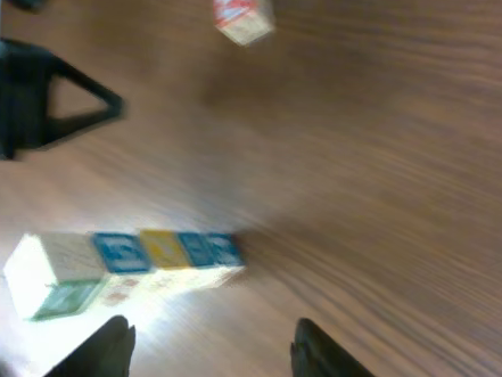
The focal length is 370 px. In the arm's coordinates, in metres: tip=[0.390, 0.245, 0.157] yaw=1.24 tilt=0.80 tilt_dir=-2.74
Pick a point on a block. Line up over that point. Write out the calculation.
Block: at (55, 271)
Where the gripper would land: (361, 287)
Error right in the picture: about -0.094 m
Error up in the picture: about 0.013 m
Picture right, in the arm's axes = (cos(yaw), sin(yaw)) = (cos(1.24), sin(1.24)) = (0.325, 0.946)
Picture up, in the arm's axes = (-sin(yaw), cos(yaw)) = (-0.946, 0.325)
Move = error right * picture right + error up * picture up = -0.094 * (0.325, 0.946) + 0.013 * (-0.946, 0.325) = (-0.043, -0.085) m
Target = tip + move = (0.390, 0.245) + (-0.043, -0.085) = (0.347, 0.160) m
Length of the move = sqrt((-0.043)^2 + (-0.085)^2) = 0.095 m
Lined up before the move (within 0.02 m)? 0.095 >= 0.02, so no
